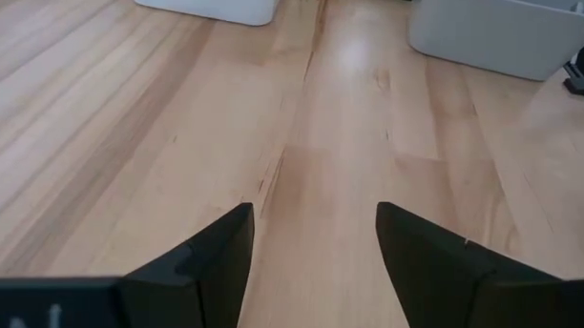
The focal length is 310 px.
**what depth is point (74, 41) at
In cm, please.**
31.8

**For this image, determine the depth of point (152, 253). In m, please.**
0.188

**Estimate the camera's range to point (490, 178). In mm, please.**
266

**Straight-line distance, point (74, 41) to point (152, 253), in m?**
0.264

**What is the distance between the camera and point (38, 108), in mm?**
252

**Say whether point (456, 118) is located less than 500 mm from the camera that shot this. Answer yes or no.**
Yes.

